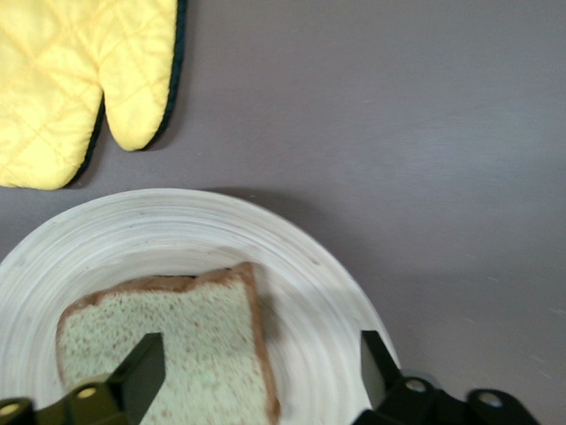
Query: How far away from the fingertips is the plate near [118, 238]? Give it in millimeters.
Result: Approximately 120 millimeters
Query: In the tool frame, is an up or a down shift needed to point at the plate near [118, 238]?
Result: Up
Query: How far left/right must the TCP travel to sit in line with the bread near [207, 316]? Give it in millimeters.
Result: 37 millimeters left
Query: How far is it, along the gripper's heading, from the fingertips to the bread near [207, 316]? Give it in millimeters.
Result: Approximately 46 millimeters
